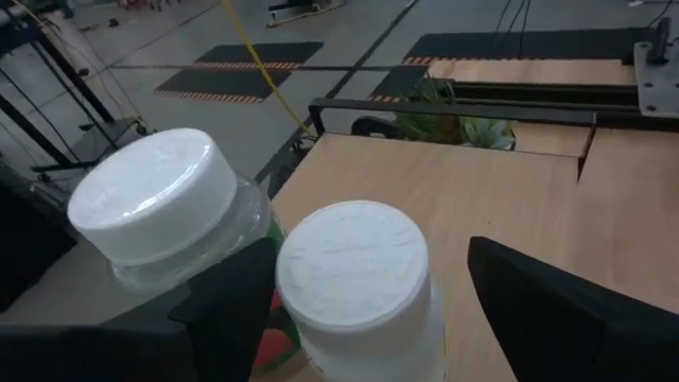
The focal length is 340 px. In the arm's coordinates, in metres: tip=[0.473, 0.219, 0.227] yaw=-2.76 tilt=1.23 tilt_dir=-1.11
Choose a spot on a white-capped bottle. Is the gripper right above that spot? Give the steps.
White-capped bottle: pixel (355, 270)
Spot straight below the gripper: (374, 253)
Error right in the image: about -0.004 m
Error up in the image: about -0.017 m
Image right, in the arm's axes = (cos(yaw), sin(yaw)) = (cos(-2.76), sin(-2.76)) = (-0.928, -0.372)
Image up, in the arm's axes = (-sin(yaw), cos(yaw)) = (0.372, -0.928)
Move = error right * image right + error up * image up = -0.004 * (-0.928, -0.372) + (-0.017) * (0.372, -0.928) = (-0.003, 0.017) m
New position = tip + move = (0.473, 0.219) + (-0.003, 0.017) = (0.470, 0.236) m
Distance to move = sqrt((-0.003)^2 + 0.017^2) = 0.017 m
Lined up (within 0.02 m)? 0.017 < 0.02, so yes
